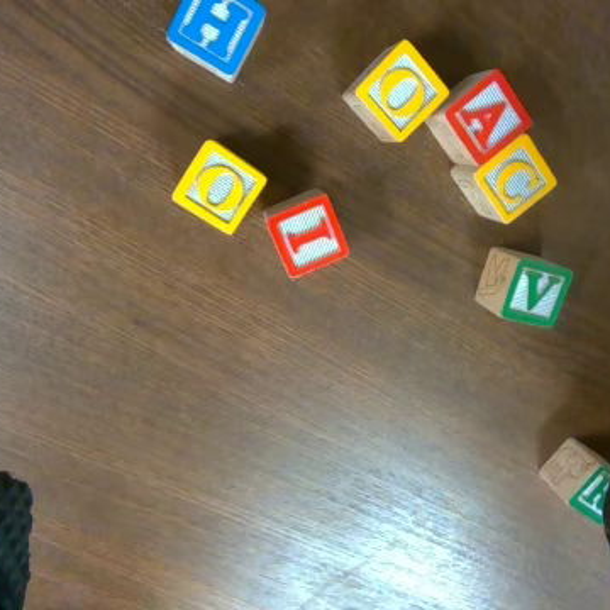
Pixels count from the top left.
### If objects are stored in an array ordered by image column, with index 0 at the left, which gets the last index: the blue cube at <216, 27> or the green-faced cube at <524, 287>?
the green-faced cube

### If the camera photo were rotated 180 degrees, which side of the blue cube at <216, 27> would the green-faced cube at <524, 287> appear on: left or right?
left

